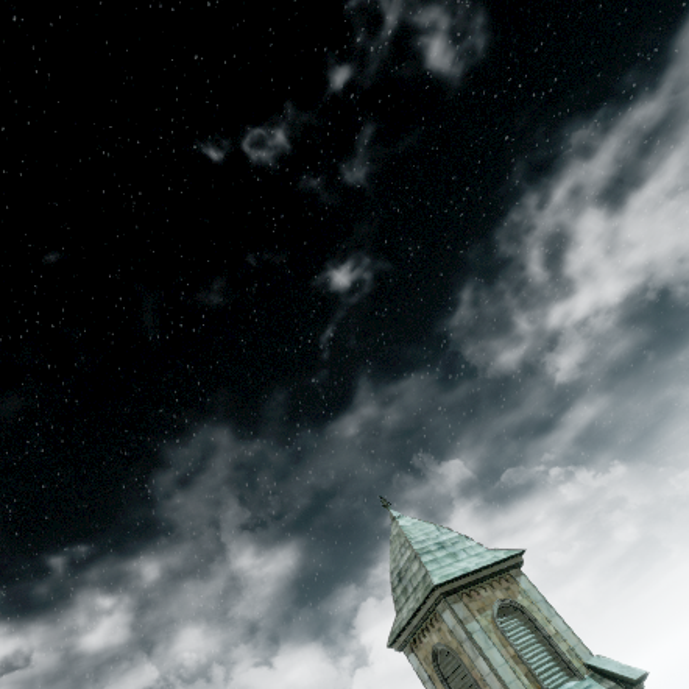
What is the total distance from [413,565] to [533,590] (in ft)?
17.6

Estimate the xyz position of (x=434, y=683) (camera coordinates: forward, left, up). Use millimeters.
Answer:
(21073, -4131, -16375)

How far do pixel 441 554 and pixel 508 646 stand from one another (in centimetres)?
476

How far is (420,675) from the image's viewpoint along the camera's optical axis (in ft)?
71.5

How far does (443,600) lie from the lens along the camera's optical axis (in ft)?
67.2

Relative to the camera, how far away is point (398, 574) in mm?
24228

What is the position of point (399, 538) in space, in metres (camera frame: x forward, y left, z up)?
(24.92, -2.86, -11.17)

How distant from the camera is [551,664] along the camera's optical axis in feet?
63.7

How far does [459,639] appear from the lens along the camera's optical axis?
1982 centimetres

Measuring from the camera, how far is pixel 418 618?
21.4 metres

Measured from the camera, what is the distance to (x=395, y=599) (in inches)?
949

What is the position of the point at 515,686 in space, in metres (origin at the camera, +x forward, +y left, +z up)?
(18.08, -6.56, -13.91)

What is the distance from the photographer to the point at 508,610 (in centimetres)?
2108

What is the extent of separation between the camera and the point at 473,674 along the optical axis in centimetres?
1928
